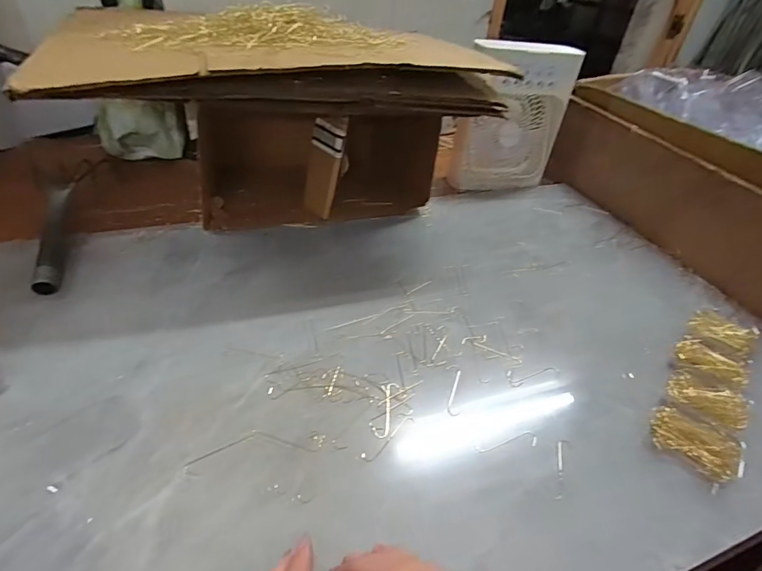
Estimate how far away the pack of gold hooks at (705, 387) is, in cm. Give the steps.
Endpoints: (717, 311), (698, 472)
Physical span ≈ 17.7 cm
Span in pixels = √((717 − 698)² + (472 − 311)²) = 162 px
Focal length ≈ 430 px
Distance from the camera = focal length × physical span / span in pixels = 430 × 17.7 / 162 = 47.0 cm
